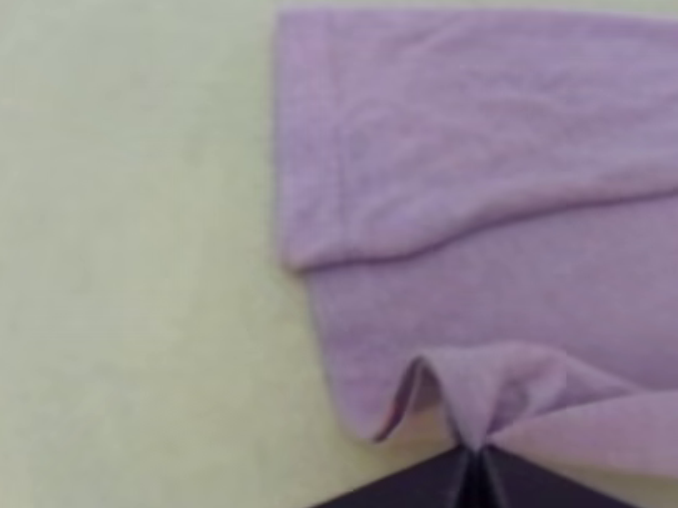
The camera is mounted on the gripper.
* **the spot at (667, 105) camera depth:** 0.249 meters
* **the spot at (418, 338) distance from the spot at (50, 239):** 0.158 meters
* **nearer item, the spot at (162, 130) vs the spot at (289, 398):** the spot at (289, 398)
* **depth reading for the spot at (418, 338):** 0.207 meters
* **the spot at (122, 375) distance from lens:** 0.203 meters
